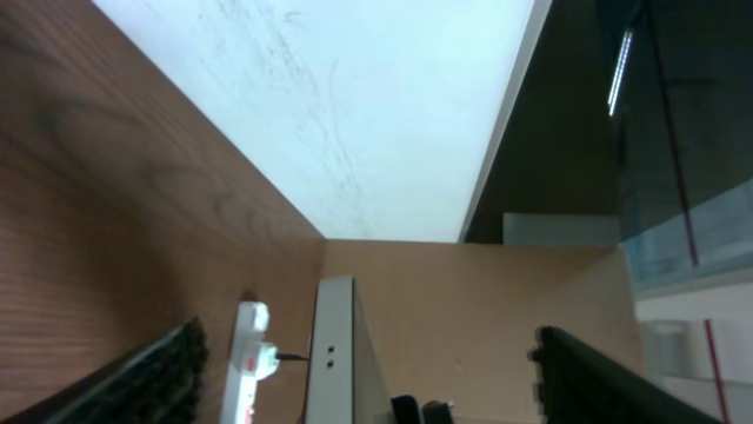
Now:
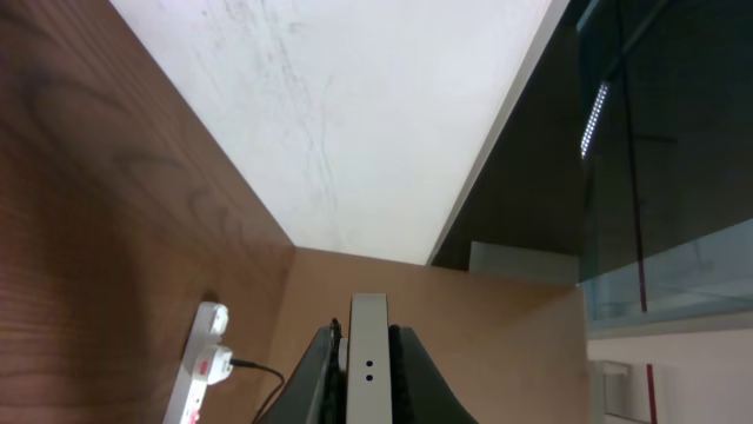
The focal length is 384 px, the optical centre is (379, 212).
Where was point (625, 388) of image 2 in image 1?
[682, 346]
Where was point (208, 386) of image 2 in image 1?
[258, 381]
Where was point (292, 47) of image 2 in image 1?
[291, 38]
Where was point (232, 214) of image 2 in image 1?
[259, 214]
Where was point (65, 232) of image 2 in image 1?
[102, 249]
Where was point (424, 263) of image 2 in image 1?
[455, 240]
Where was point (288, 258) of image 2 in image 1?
[320, 251]
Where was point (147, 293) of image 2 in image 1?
[188, 299]
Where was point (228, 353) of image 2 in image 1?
[273, 349]
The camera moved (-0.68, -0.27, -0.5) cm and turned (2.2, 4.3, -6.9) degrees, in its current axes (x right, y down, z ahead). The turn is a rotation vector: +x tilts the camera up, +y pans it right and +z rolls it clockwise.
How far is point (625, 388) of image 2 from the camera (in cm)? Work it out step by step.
Match in image 1: (682, 346)
Lens distortion: small
Corrected for the turn = (682, 346) rotated by (-2.2, -4.3, 6.9) degrees = (624, 388)
Shift in x = 624 - 625 = -1 px, too small to triangulate
Depth by eye: about 268.4 cm
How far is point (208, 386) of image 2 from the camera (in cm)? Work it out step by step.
Match in image 1: (258, 381)
Lens distortion: small
Corrected for the turn = (258, 381) rotated by (-2.2, -4.3, 6.9) degrees = (202, 386)
Shift in x = 202 - 208 = -6 px, too small to triangulate
Depth by eye: about 63.5 cm
